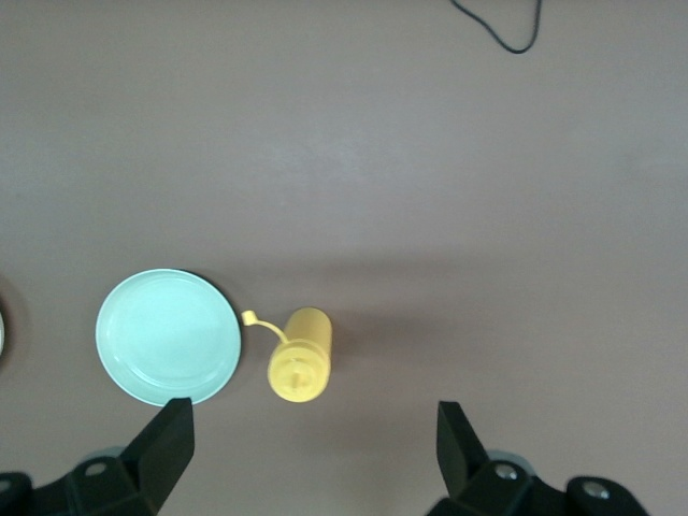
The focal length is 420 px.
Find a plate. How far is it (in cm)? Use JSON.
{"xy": [168, 333], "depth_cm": 58.5}
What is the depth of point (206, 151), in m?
0.560
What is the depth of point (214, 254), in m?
0.579
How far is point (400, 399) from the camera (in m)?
0.610
